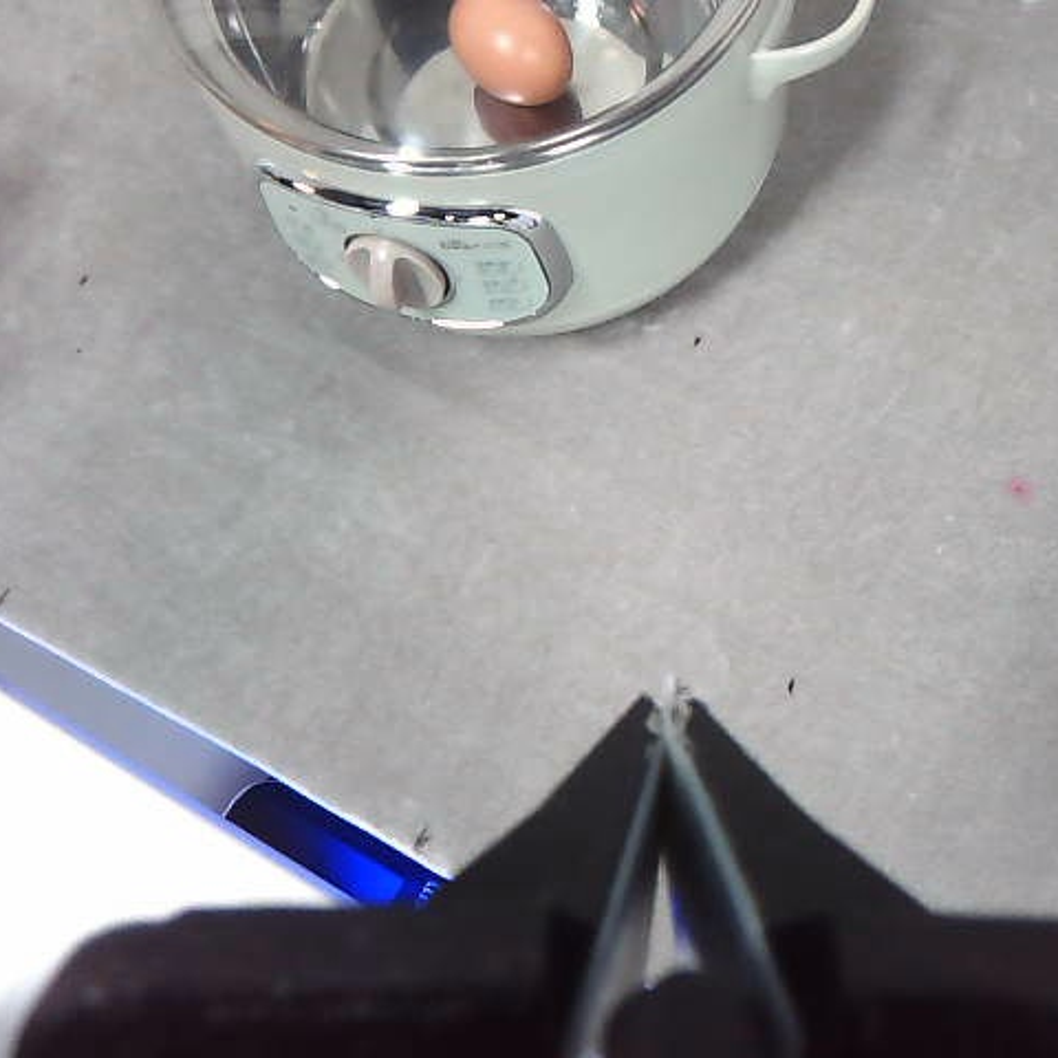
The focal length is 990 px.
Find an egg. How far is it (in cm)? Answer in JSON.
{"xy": [510, 42], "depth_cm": 40.6}
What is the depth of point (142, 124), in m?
0.505
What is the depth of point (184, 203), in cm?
49.1
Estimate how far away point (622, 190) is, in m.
0.365
